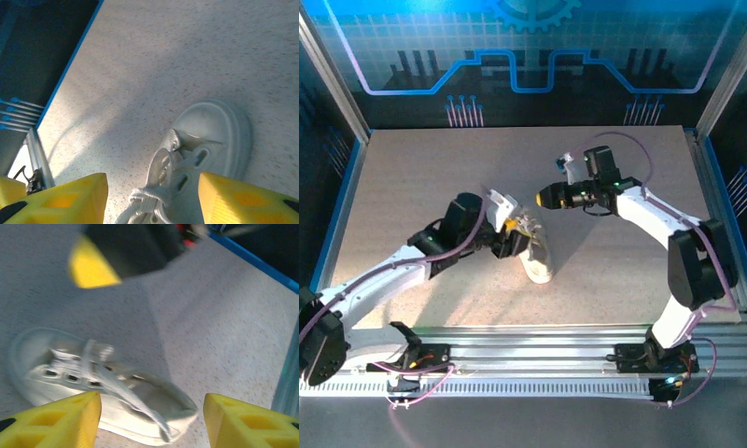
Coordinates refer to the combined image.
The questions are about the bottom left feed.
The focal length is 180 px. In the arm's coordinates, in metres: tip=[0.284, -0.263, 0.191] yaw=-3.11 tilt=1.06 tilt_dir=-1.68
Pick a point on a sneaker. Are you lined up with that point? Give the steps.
Sneaker: at (93, 387)
Where the gripper would land, going straight down: (123, 428)
Gap right in the picture ~ -0.037 m
Gap up in the picture ~ 0.034 m
Picture right, in the arm's axes = (cos(yaw), sin(yaw)) = (cos(-3.11), sin(-3.11)) = (-1.000, -0.032)
Picture up, in the arm's axes = (-sin(yaw), cos(yaw)) = (0.032, -1.000)
Move = gap right * picture right + gap up * picture up = -0.037 * (-1.000, -0.032) + 0.034 * (0.032, -1.000) = (0.038, -0.033) m
Goal = tip + move = (0.284, -0.263) + (0.038, -0.033) = (0.322, -0.296) m
Length of the move = sqrt(0.038**2 + (-0.033)**2) = 0.050 m
Lined up (within 0.02 m)? 0.050 >= 0.02, so no
